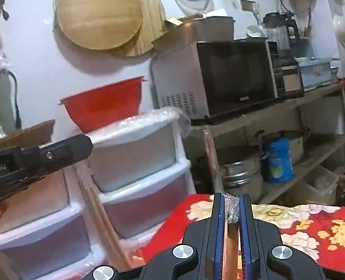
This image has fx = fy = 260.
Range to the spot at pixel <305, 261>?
Approx. 6.6 cm
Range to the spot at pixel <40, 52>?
Approx. 86.6 cm
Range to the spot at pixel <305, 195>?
Approx. 119.3 cm
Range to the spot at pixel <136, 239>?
Approx. 74.8 cm
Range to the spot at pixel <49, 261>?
Approx. 63.2 cm
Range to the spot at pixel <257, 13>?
Approx. 146.1 cm
